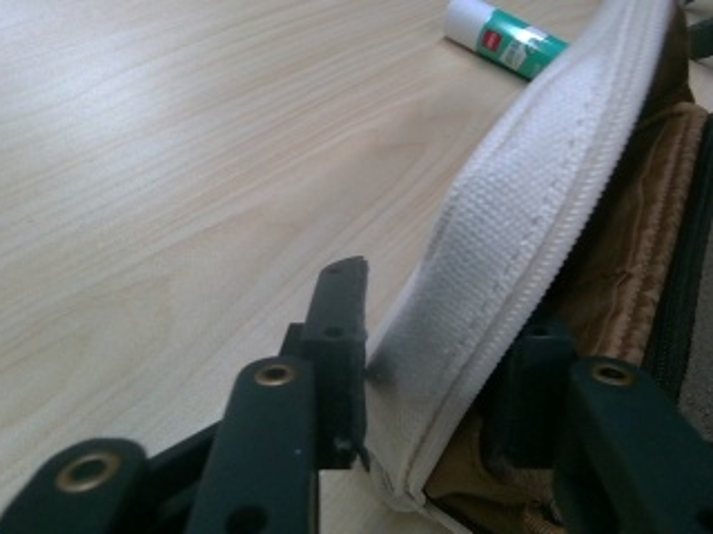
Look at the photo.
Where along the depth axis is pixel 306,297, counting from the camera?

It's about 17.8 centimetres away.

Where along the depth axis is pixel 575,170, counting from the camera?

It's about 7.7 centimetres away.

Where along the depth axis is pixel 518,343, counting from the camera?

It's about 7.9 centimetres away.

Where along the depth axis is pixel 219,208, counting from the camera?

It's about 19.8 centimetres away.

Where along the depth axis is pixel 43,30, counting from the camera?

It's about 25.2 centimetres away.

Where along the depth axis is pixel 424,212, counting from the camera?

It's about 21.1 centimetres away.

